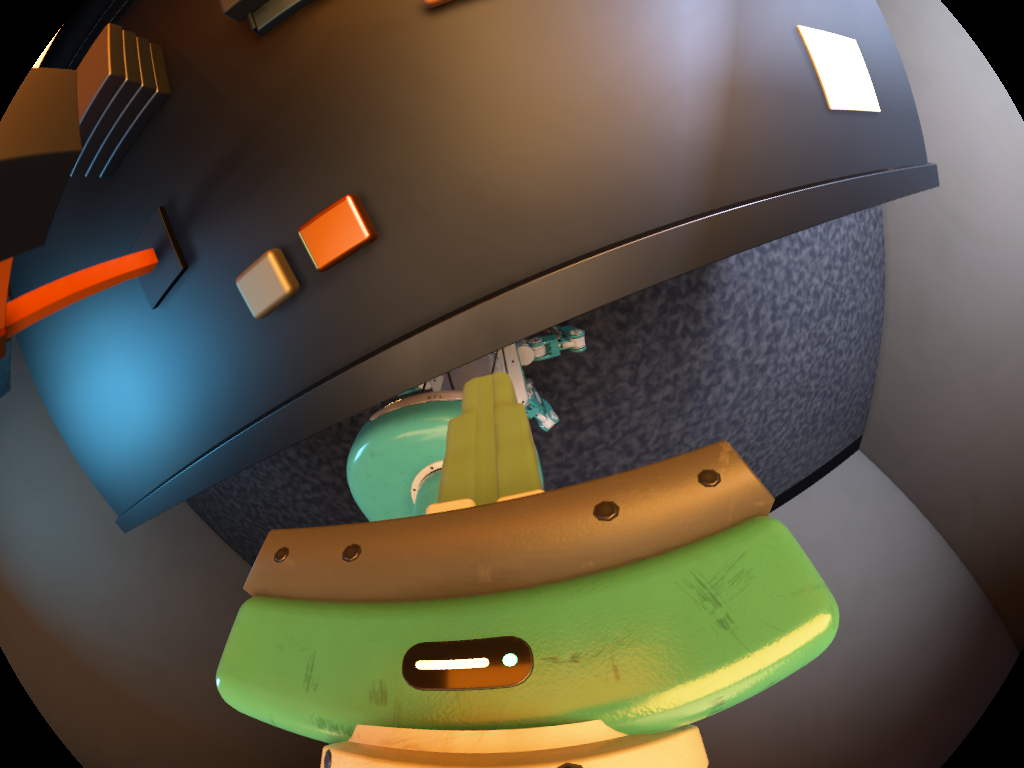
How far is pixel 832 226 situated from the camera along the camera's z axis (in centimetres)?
112.9

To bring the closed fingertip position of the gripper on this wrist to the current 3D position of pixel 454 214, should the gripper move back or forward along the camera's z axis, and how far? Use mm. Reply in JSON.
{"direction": "forward", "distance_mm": 201}

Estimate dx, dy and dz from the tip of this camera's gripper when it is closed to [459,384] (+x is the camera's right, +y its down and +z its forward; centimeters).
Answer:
(-11.5, -0.3, 66.2)

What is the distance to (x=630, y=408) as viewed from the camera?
1.521 metres

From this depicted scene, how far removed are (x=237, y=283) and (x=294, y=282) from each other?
8.5 centimetres

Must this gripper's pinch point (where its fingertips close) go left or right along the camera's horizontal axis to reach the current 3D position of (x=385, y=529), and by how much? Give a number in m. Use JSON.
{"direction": "left", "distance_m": 0.017}

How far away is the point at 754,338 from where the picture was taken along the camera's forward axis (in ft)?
4.591

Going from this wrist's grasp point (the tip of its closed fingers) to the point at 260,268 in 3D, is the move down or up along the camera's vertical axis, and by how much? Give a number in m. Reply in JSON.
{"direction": "up", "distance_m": 0.144}

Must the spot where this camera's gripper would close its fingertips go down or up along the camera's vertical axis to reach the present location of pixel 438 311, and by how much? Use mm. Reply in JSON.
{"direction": "up", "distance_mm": 92}

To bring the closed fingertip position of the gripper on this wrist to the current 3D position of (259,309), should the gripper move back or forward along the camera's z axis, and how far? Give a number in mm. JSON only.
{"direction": "forward", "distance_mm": 195}

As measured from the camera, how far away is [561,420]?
4.991 ft

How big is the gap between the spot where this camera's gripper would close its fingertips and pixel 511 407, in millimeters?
35

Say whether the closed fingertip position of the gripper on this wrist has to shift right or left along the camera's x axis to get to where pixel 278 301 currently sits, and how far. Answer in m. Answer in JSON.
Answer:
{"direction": "left", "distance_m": 0.276}

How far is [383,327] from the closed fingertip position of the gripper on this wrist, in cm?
30.6

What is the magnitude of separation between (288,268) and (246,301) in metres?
0.073

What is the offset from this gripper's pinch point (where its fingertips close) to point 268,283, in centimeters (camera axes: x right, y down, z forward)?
(-28.5, -12.6, 18.3)

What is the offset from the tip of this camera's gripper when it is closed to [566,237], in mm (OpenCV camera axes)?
(72, -174, 222)

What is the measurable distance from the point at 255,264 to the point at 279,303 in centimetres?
6.0

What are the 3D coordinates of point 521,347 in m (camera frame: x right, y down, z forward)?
(0.030, -0.114, 1.075)

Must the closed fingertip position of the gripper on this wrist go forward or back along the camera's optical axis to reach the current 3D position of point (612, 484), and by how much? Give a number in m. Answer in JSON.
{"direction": "back", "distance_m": 0.090}
